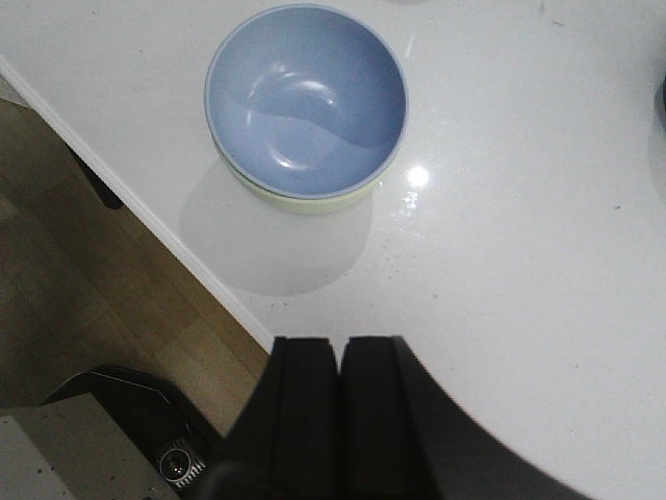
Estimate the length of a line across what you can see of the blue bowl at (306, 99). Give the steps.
Physical size ~ 13.2 cm
Opposite edges: (211, 62), (397, 141)
Apparent size = sqrt((397 - 211)**2 + (141 - 62)**2) = 202 px
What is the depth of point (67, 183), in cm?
114.9
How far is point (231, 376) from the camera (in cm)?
100.6
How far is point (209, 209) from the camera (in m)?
0.384
